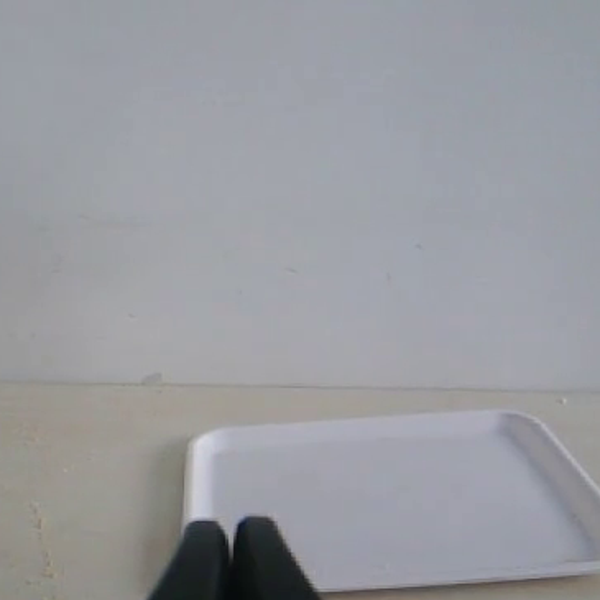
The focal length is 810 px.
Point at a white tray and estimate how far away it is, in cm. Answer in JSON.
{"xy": [459, 497], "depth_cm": 53.5}
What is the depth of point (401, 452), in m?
0.591
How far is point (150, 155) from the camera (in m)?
0.649
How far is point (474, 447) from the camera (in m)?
0.592
